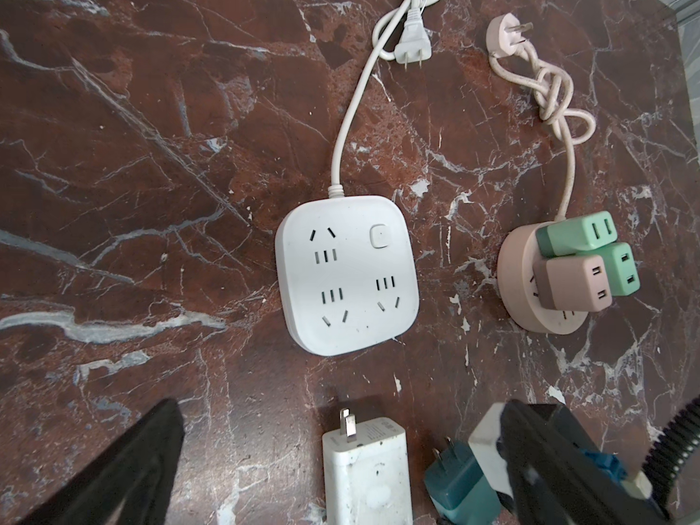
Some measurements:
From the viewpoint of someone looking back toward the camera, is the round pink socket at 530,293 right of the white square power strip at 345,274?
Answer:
no
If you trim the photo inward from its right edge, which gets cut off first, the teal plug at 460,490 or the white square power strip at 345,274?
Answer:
the teal plug
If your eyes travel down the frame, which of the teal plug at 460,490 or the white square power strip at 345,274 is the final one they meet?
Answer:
the teal plug
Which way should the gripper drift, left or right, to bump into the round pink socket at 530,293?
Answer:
right
